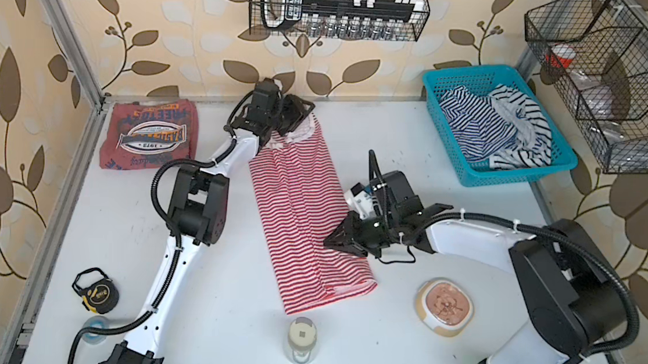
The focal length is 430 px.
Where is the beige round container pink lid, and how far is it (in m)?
(445, 306), 0.835 m
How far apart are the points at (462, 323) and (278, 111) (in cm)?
57.0
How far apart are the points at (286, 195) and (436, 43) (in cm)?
56.3
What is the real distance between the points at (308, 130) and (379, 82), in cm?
26.0
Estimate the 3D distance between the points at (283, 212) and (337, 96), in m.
0.435
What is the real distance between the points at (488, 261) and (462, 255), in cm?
5.1
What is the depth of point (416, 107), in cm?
121.3
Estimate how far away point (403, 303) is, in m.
0.869
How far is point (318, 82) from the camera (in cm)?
122.5
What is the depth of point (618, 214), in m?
0.870
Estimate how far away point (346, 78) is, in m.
1.206
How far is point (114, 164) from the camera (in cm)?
105.6
